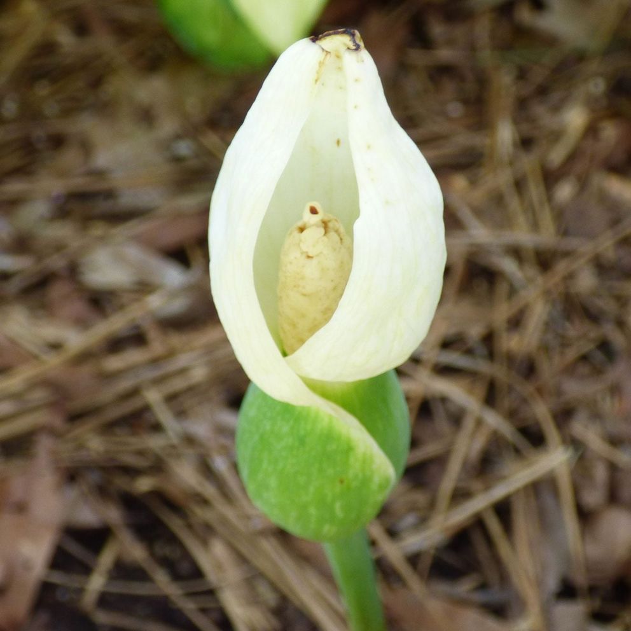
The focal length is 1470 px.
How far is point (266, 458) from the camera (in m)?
0.300
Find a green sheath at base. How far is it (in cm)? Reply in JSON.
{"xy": [323, 457], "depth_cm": 29.3}
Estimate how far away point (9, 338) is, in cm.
47.0
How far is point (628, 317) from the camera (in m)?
0.497
